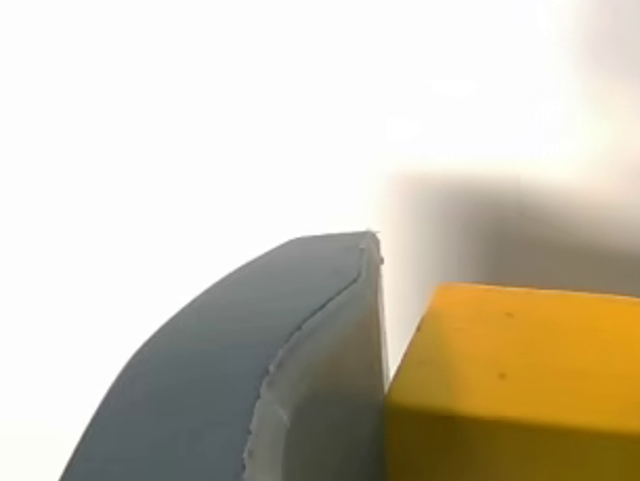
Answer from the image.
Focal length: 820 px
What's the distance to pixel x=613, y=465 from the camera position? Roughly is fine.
Roughly 11 cm.
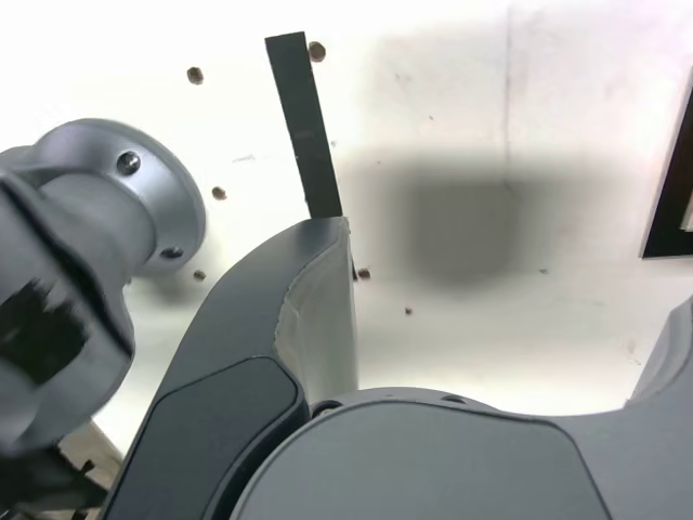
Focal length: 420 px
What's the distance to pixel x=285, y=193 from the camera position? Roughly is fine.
Roughly 25 cm.
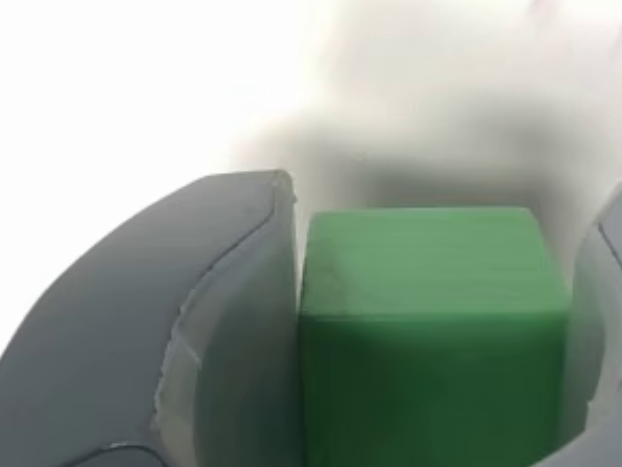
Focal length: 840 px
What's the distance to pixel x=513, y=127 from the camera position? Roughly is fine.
Roughly 21 cm.
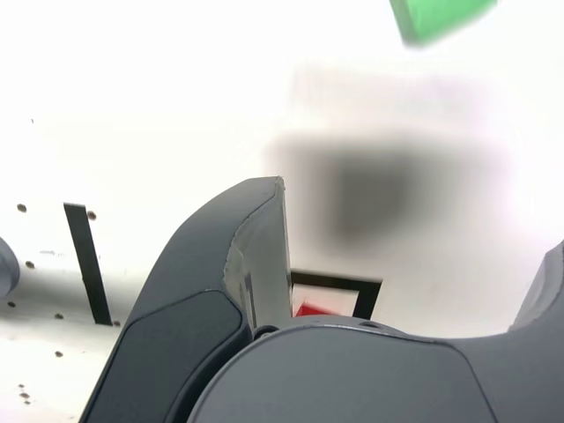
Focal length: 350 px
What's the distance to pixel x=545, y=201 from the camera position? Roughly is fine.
Roughly 26 cm.
